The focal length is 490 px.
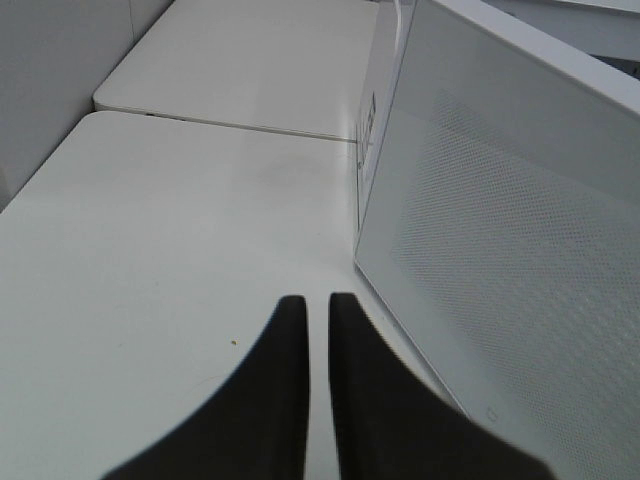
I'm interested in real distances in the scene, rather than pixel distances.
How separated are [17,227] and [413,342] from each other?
0.386m

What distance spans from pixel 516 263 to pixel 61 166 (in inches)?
19.35

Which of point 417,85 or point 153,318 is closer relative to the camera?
point 417,85

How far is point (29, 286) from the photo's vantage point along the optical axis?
42.6 centimetres

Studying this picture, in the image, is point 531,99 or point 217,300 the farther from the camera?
point 217,300

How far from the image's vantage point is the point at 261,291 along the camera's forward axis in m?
0.446

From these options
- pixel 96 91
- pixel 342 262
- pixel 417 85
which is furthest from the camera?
pixel 96 91

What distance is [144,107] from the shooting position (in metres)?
0.670

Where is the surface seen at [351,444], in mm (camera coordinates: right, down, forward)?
(4, 30, 66)

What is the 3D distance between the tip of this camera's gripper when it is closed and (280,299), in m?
0.320

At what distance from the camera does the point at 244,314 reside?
1.392ft

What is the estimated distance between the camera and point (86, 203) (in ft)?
1.686

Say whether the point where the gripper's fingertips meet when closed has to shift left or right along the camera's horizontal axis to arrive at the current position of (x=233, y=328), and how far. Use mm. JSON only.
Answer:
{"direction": "left", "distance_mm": 70}

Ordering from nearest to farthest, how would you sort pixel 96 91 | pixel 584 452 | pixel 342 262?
pixel 584 452, pixel 342 262, pixel 96 91

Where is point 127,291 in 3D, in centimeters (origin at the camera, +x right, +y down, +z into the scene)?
(-16.6, 6.4, 43.1)

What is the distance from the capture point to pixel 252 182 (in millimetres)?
570

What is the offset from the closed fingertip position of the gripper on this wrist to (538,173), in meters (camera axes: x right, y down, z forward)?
(0.117, -0.055, 0.143)

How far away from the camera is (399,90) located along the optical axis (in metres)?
0.350

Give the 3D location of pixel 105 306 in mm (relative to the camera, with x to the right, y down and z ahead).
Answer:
(-178, 74, 417)

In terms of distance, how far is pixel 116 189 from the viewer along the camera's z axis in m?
0.537

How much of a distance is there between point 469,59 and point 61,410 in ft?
1.158

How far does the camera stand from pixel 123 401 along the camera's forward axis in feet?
1.165

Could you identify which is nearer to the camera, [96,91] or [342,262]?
[342,262]

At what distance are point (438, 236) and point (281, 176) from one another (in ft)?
0.898

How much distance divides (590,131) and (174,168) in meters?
0.453

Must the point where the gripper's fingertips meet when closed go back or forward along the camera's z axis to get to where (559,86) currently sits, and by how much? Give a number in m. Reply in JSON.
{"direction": "forward", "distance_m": 0.120}

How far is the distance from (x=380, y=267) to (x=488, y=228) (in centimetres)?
14.3
